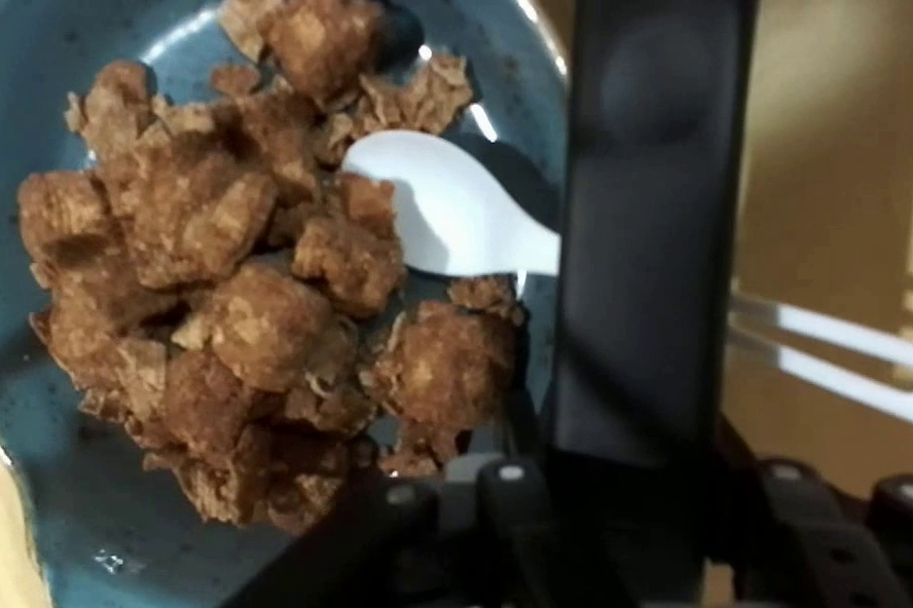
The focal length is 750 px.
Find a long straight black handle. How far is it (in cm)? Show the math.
Location: (661, 49)
Opposite edges: (563, 222), (732, 236)
Apparent size = sqrt((732 - 563)**2 + (236 - 222)**2) = 170 px
Real size ~ 2.9 cm
Distance from the camera = focal length * real size / apparent size = 750 * 2.9 / 170 = 12.8 cm
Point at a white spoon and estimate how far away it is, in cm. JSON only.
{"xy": [470, 234], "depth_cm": 18.1}
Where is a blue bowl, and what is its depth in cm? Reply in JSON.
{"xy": [141, 566], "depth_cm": 21.7}
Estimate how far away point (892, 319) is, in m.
0.18
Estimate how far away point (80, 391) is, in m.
0.21
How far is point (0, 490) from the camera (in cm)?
25.7
